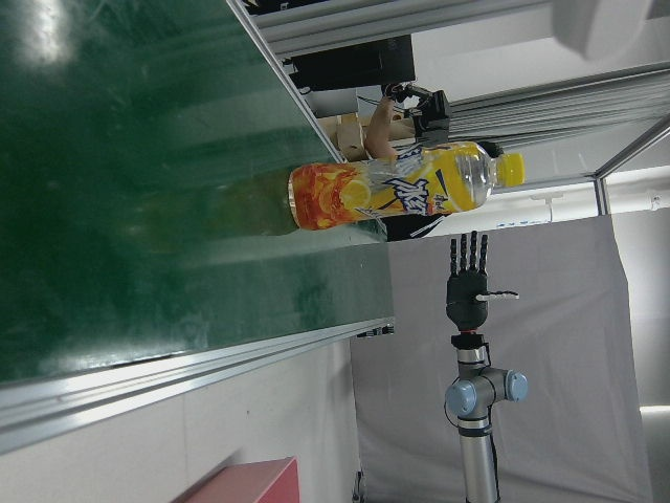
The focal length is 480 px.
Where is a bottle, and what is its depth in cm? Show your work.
Pixel: (447, 178)
Edges: (402, 154), (410, 213)
Size in the image = sqrt((410 - 402)^2 + (213 - 154)^2) = 60 px
Physical size: about 5.9 cm
Distance from the camera = focal length * physical size / size in the image = 480 * 5.9 / 60 = 47.2 cm
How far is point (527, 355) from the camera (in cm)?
162.4
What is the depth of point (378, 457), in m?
1.712
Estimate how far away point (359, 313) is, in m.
0.838
